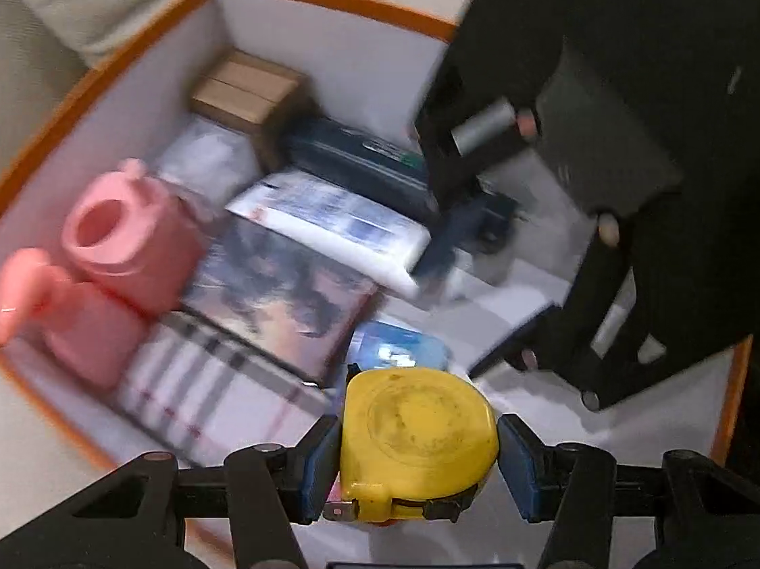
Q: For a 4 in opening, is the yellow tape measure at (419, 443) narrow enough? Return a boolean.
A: true
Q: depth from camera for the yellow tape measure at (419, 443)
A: 13.2 cm
